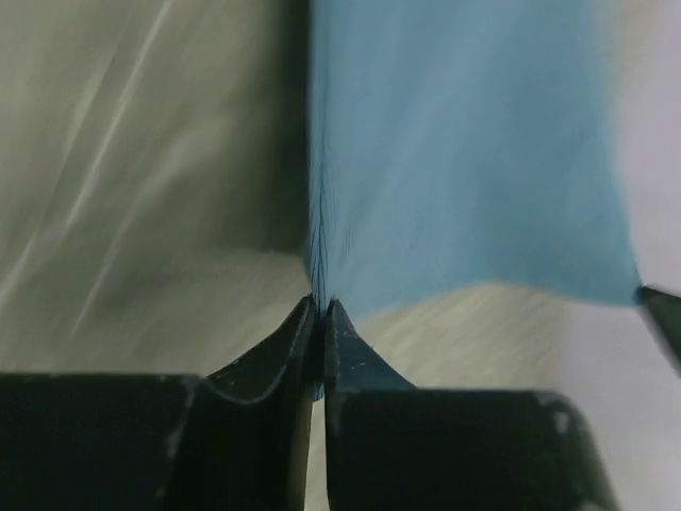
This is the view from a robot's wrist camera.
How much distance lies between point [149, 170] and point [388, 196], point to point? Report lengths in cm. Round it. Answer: 16 cm.
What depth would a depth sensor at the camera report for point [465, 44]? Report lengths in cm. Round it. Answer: 29 cm.
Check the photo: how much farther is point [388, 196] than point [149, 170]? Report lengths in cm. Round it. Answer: 8 cm.
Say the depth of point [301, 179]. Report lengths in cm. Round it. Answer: 28 cm.
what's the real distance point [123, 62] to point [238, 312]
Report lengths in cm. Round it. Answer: 15 cm.
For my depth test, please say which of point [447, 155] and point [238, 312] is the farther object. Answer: Point [447, 155].
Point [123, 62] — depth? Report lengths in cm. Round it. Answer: 19 cm.
